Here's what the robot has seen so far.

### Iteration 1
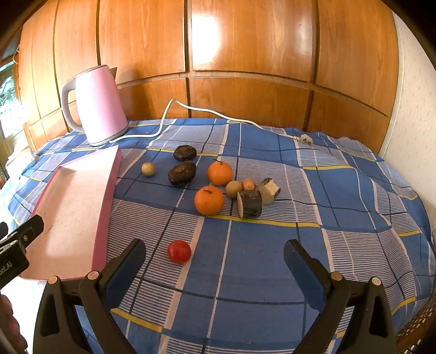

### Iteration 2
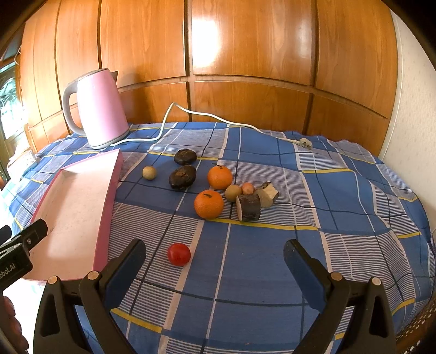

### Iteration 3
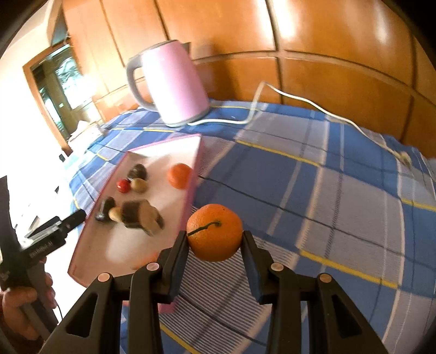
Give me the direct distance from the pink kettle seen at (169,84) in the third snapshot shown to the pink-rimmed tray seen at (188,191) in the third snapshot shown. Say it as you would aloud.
twelve inches
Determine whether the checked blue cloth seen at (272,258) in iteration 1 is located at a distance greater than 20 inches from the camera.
no
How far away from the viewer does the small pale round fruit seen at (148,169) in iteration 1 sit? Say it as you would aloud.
eleven inches
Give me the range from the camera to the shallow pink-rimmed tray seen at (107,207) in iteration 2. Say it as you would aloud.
eight inches
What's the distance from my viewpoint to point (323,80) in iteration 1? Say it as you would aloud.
fourteen inches
